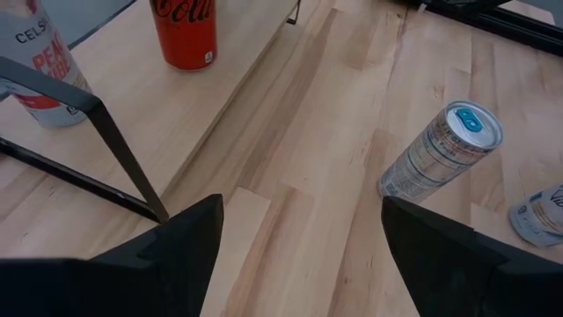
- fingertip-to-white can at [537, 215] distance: 35.4 centimeters
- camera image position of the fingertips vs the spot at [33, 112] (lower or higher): lower
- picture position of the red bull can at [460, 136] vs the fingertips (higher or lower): higher
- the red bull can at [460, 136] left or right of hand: right
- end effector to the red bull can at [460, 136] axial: 13.2 centimeters
